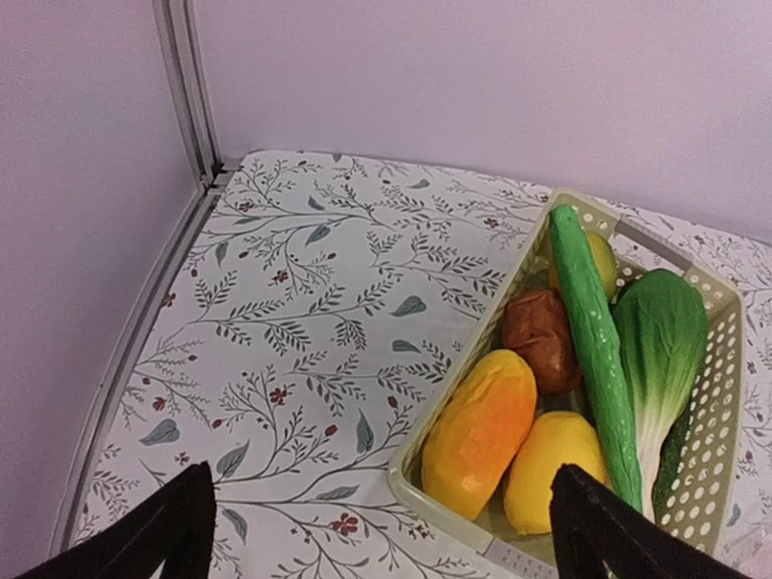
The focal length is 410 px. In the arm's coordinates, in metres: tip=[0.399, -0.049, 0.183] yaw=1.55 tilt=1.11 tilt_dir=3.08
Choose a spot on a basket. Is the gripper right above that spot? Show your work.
Basket: pixel (701, 489)
Where the gripper would land: (366, 533)
Gap right in the picture: about 0.227 m
Gap up in the picture: about -0.005 m (measured in the arm's xy plane; from this camera angle, the point appears above the landing spot)
Picture right, in the arm's axes = (cos(yaw), sin(yaw)) = (cos(1.55), sin(1.55)) = (0.021, 1.000)
Picture up, in the arm's axes = (-sin(yaw), cos(yaw)) = (-1.000, 0.021)
Move = gap right * picture right + gap up * picture up = 0.227 * (0.021, 1.000) + (-0.005) * (-1.000, 0.021) = (0.010, 0.227) m
New position = tip + move = (0.399, -0.049) + (0.010, 0.227) = (0.409, 0.178) m
Distance to move = sqrt(0.010^2 + 0.227^2) = 0.227 m
Lined up (within 0.02 m)? 0.227 >= 0.02, so no
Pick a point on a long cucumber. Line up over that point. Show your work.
Long cucumber: pixel (594, 331)
Where the gripper would land: (366, 533)
Gap right in the picture: about 0.146 m
Gap up in the picture: about 0.111 m
Picture right, in the arm's axes = (cos(yaw), sin(yaw)) = (cos(1.55), sin(1.55)) = (0.021, 1.000)
Picture up, in the arm's axes = (-sin(yaw), cos(yaw)) = (-1.000, 0.021)
Move = gap right * picture right + gap up * picture up = 0.146 * (0.021, 1.000) + 0.111 * (-1.000, 0.021) = (-0.108, 0.148) m
New position = tip + move = (0.399, -0.049) + (-0.108, 0.148) = (0.291, 0.099) m
Distance to move = sqrt((-0.108)^2 + 0.148^2) = 0.183 m
Lined up to begin with (within 0.02 m)? 0.183 >= 0.02, so no
